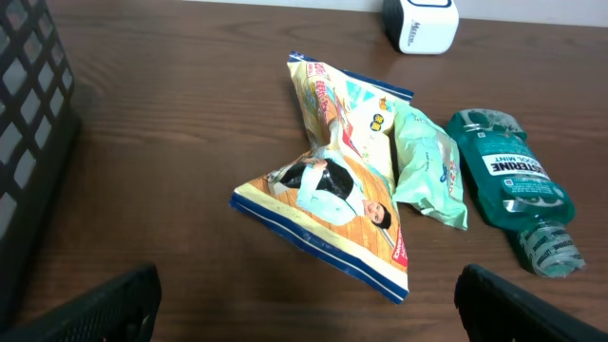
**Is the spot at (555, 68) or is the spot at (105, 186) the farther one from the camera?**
spot at (555, 68)

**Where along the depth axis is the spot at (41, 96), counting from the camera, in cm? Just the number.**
22.1

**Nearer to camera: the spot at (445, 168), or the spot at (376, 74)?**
spot at (445, 168)

